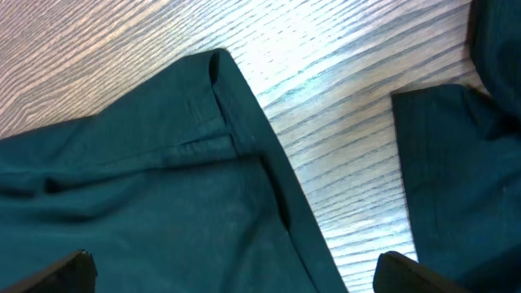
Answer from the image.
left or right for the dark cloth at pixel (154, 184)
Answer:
left
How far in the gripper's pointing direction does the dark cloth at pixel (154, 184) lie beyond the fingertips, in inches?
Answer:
6.1
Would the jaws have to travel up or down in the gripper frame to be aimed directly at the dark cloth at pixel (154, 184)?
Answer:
down
